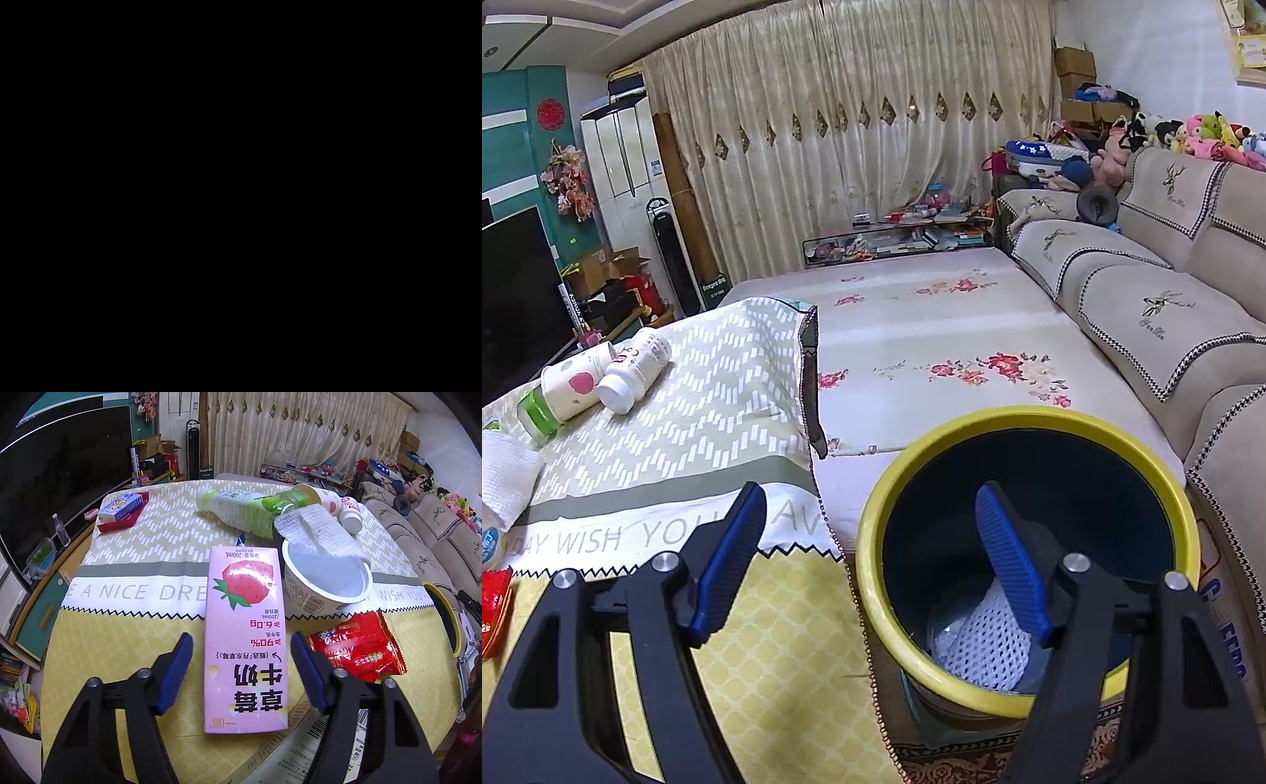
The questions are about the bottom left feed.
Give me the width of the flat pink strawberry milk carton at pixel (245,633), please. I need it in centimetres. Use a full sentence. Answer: Edge to edge, the flat pink strawberry milk carton at pixel (245,633) spans 4.7 cm.
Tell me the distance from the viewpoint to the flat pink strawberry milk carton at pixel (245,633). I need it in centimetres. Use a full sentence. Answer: The estimated depth of the flat pink strawberry milk carton at pixel (245,633) from the camera is 10.2 cm.
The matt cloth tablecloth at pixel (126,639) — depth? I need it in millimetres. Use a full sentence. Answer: Looking through the camera, the matt cloth tablecloth at pixel (126,639) is about 142 mm away.
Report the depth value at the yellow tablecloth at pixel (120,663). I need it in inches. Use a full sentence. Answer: From the lens, the yellow tablecloth at pixel (120,663) is about 5.0 in away.
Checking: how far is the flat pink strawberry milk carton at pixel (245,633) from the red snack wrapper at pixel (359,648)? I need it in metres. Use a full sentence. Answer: Measured point to point, the flat pink strawberry milk carton at pixel (245,633) and the red snack wrapper at pixel (359,648) are 0.112 m apart.
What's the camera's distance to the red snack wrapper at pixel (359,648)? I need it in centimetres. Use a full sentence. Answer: The camera sees the red snack wrapper at pixel (359,648) at a depth of 13.4 cm.
